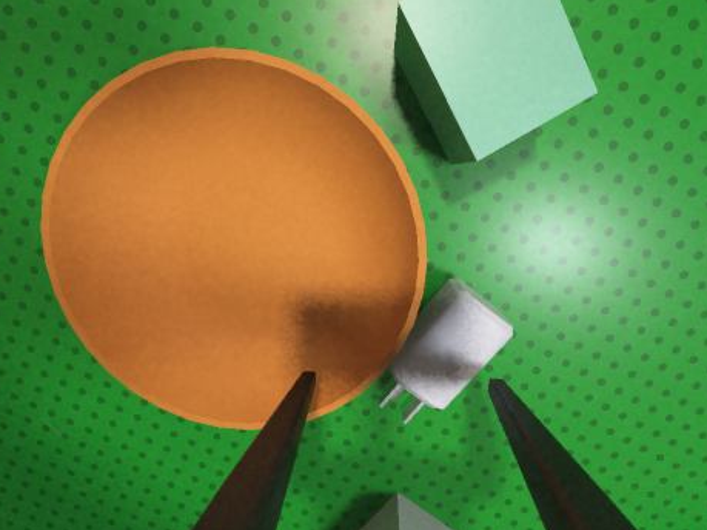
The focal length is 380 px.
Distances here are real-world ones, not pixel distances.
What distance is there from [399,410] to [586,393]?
0.290 ft

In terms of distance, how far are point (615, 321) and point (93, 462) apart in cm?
26.7

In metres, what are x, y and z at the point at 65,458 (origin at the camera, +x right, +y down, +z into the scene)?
(-0.149, 0.100, 0.205)

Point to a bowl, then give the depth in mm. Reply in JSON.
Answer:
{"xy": [233, 236], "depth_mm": 167}

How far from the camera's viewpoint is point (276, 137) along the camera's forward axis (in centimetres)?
15.2

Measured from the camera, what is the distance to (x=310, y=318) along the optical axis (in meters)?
0.172

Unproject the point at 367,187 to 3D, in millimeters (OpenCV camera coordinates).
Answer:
(6, -30, 148)

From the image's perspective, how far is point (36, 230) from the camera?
0.581ft

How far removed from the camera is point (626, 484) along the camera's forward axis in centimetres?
18.5

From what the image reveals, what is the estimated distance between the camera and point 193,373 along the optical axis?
0.554ft

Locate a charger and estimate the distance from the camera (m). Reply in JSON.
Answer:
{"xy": [445, 347], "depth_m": 0.143}

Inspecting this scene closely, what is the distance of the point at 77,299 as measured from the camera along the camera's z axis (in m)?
0.155

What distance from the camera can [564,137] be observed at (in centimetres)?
15.1

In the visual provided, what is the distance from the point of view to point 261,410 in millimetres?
162
